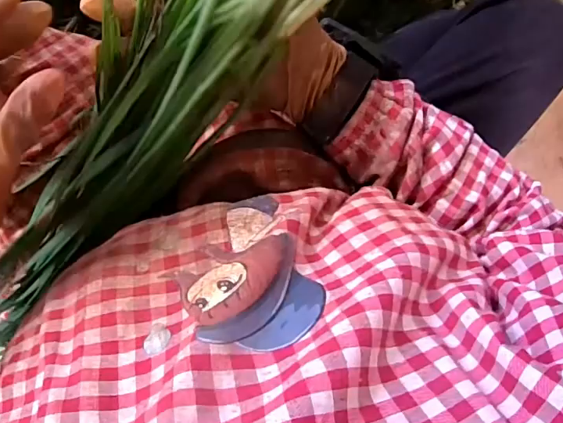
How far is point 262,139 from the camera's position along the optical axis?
32.5 cm

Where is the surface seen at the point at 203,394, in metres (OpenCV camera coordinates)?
(-0.027, 0.072, 0.176)

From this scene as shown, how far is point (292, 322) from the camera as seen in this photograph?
21.1 centimetres

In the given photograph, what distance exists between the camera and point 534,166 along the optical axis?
560 millimetres

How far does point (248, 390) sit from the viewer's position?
0.182 meters

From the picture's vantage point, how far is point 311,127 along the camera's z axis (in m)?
0.316

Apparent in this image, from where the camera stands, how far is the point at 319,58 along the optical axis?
293mm

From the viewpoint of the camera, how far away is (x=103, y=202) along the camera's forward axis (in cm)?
29.1

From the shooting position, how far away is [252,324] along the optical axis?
0.683ft

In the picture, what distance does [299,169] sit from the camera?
33.2 cm
